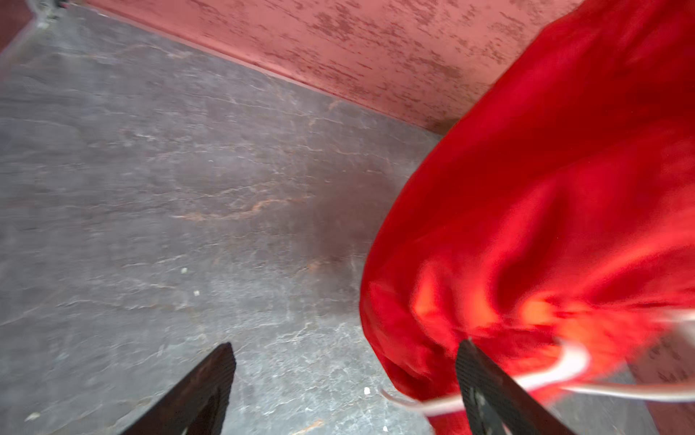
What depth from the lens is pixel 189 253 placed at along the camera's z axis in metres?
0.294

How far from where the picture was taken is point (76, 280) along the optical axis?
0.244 metres

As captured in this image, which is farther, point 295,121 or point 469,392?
point 295,121

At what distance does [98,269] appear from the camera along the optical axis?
0.254 m

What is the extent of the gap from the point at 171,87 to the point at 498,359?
0.503m

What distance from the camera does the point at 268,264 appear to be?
0.325m

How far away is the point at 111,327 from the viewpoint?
0.788ft

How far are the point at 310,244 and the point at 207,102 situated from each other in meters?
0.272

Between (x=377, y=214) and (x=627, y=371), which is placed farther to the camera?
(x=627, y=371)

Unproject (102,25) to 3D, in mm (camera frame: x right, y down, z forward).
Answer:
(-374, -275, 377)

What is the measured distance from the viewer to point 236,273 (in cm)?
30.5

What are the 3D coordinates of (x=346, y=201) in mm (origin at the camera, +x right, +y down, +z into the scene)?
(4, -22, 420)

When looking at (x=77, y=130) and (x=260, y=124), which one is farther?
(x=260, y=124)

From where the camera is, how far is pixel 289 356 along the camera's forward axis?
28.9 cm

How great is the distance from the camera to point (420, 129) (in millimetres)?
600

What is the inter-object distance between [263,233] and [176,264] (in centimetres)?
10.4

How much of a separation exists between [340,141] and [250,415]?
0.405 metres
